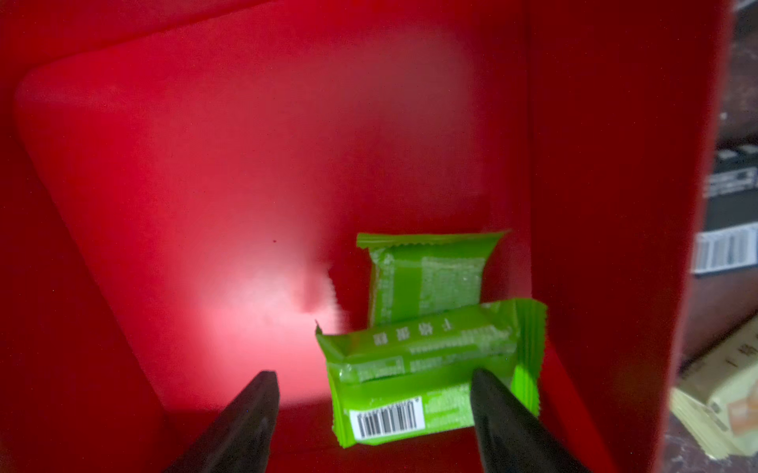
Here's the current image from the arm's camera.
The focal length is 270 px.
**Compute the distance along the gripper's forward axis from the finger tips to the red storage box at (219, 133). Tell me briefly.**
3.9 cm.

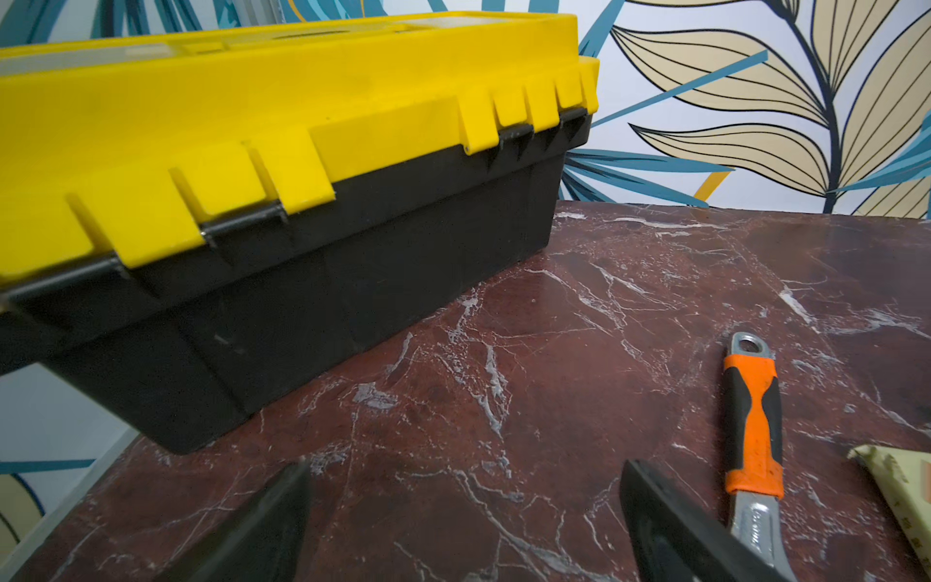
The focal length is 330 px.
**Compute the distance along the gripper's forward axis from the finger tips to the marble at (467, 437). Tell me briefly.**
7.9 cm.

